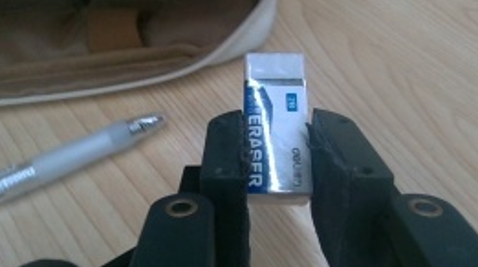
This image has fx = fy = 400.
Query: Can you estimate how wide the eraser actually is in cm? Digits only.
Result: 1.3
Query: I'm curious how long the eraser is. (in cm) Digits only.
Result: 3.5
Query: Which has the lower depth value, the pen or the eraser?
Result: eraser
Query: What distance separates the pen near (11, 176) from the eraser near (277, 125) in cm? Digits only.
Result: 11.5
